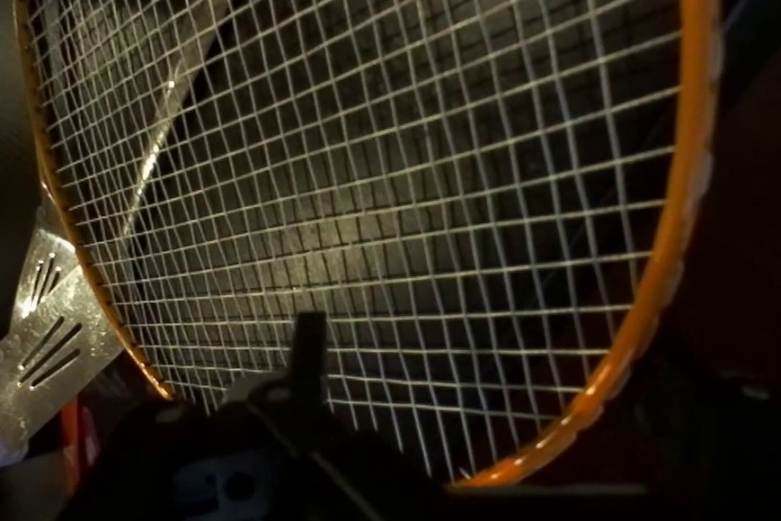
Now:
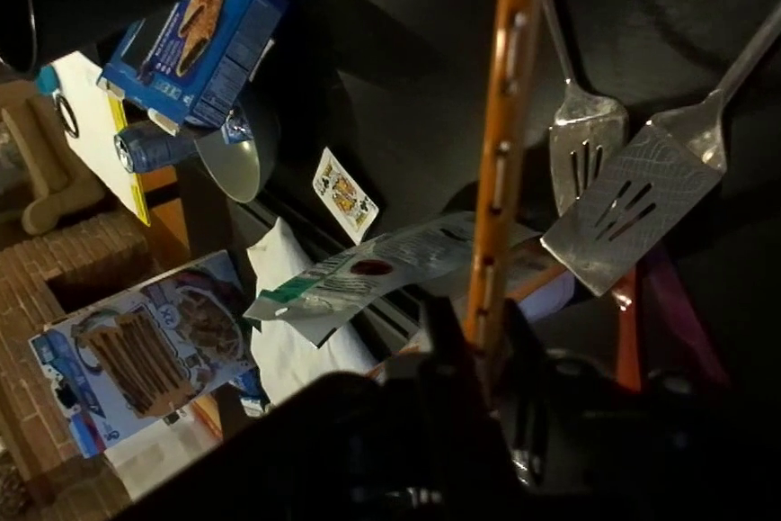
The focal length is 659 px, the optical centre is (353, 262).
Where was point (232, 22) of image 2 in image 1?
out of view
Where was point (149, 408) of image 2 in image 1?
out of view
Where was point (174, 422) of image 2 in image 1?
out of view
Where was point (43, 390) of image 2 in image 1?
out of view
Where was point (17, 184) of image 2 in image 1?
out of view
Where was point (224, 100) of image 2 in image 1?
out of view
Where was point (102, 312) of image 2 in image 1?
out of view
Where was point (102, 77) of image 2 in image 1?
out of view
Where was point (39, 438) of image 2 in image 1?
out of view
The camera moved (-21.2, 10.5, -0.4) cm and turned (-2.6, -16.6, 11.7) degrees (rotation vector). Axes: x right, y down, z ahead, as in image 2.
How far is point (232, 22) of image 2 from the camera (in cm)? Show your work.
In image 1: out of view, so can't triangulate
Depth: about 61.4 cm
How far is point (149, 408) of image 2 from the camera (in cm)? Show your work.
In image 1: out of view, so can't triangulate
Depth: about 97.8 cm
